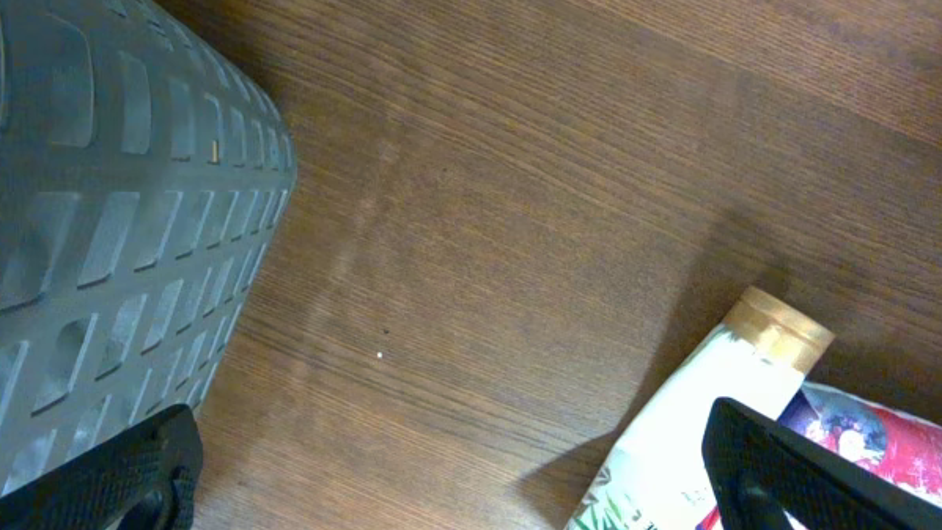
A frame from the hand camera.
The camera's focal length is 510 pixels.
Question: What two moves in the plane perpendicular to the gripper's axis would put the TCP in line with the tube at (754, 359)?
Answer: 157 millimetres to the right and 98 millimetres down

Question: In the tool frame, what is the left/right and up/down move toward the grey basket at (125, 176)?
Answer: 81 millimetres to the left and 33 millimetres up

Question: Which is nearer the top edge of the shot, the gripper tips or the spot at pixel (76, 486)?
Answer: the gripper tips

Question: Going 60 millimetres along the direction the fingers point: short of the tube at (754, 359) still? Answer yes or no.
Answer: yes

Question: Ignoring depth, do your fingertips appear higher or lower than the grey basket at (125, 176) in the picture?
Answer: lower

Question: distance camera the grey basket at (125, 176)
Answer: 125 millimetres

